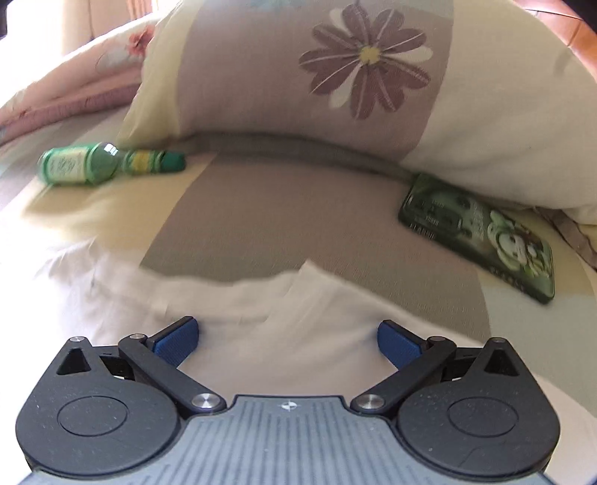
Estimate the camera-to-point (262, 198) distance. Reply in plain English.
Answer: The camera is 221 mm from point (262, 198).
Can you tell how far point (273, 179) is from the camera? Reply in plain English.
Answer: Close to 240 mm.
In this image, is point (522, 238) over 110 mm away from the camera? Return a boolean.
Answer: true
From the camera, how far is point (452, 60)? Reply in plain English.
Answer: Point (452, 60) sits about 154 mm away.
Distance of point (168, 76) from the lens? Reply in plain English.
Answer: Looks like 224 mm.
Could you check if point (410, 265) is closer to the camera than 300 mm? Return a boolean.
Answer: true
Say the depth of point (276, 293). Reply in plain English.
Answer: It's 152 mm away.
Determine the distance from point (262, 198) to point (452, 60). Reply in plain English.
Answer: Roughly 202 mm in a straight line.
